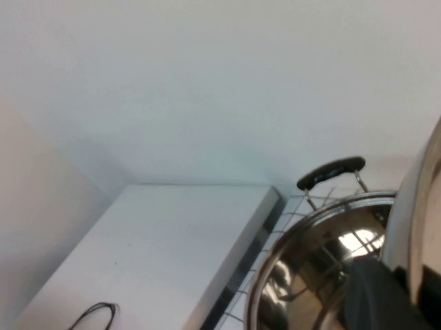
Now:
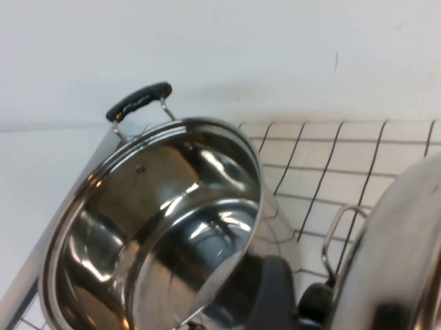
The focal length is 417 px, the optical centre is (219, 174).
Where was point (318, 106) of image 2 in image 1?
out of view
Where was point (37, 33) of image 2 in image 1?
[225, 105]
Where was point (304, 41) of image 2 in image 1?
out of view
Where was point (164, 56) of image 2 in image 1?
[346, 126]
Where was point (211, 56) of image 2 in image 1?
[399, 128]
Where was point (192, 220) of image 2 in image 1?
hidden
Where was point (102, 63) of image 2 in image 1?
[279, 131]
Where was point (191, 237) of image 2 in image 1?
hidden
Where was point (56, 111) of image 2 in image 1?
[222, 170]
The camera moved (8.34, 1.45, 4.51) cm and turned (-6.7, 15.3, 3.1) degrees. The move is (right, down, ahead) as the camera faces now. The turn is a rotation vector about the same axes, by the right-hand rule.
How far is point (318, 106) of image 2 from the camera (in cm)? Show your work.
Same point in image 1: out of view, so can't triangulate
Estimated depth ≈ 51.2 cm
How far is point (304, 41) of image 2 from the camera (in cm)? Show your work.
Same point in image 1: out of view, so can't triangulate
Estimated depth ≈ 43.6 cm
